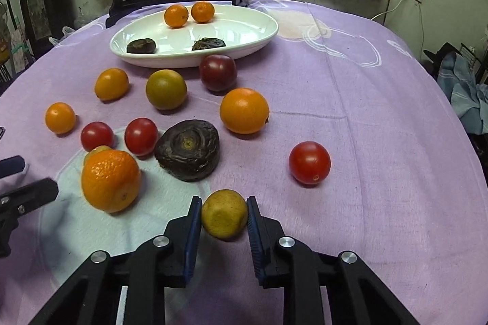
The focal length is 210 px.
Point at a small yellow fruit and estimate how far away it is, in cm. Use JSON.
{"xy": [224, 213], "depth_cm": 10.4}
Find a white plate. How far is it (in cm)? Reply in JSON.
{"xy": [244, 29], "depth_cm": 30.8}
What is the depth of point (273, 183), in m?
0.144
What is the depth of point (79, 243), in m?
0.112
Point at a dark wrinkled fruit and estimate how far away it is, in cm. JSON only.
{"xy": [186, 150], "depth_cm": 13.8}
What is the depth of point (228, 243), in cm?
11.8
